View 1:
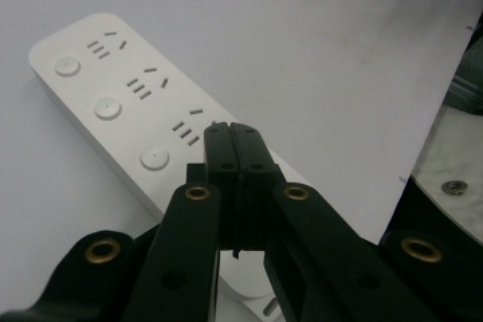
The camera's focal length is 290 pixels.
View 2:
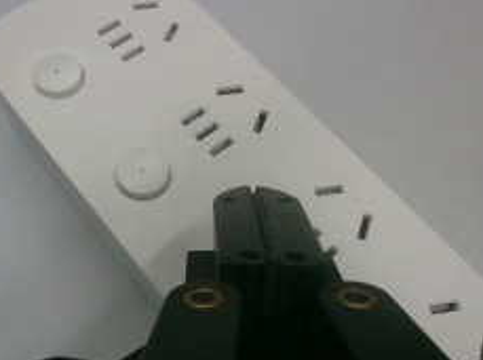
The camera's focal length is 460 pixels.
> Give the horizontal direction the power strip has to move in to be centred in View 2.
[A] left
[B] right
B
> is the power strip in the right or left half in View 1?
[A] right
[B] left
B
